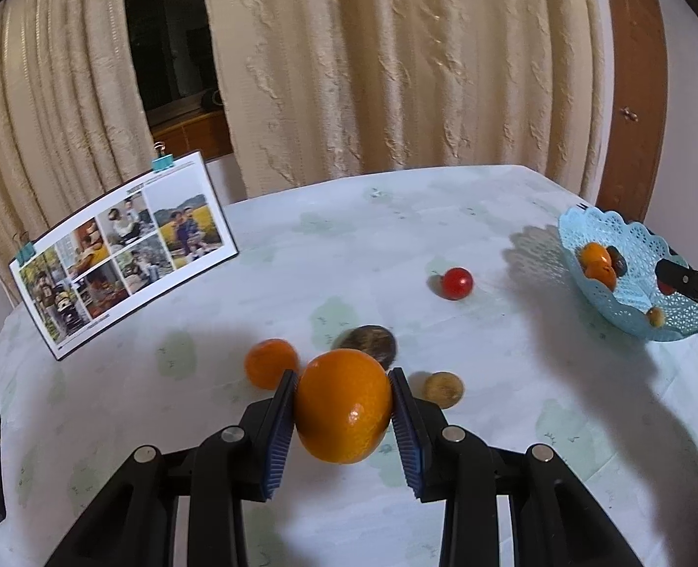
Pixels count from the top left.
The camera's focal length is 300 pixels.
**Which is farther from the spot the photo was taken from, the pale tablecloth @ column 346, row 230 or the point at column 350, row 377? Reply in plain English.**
Of the pale tablecloth @ column 346, row 230 and the point at column 350, row 377, the one sitting further away is the pale tablecloth @ column 346, row 230.

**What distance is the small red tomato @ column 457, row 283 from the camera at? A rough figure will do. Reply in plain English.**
Along the camera's viewing axis, the small red tomato @ column 457, row 283 is 25 centimeters out.

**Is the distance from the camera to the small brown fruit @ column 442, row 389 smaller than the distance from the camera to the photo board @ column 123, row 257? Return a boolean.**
True

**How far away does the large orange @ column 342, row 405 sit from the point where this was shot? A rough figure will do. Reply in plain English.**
The large orange @ column 342, row 405 sits 9 centimeters from the camera.

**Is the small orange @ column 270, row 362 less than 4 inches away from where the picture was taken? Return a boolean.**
False

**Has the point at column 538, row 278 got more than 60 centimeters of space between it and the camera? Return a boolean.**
False

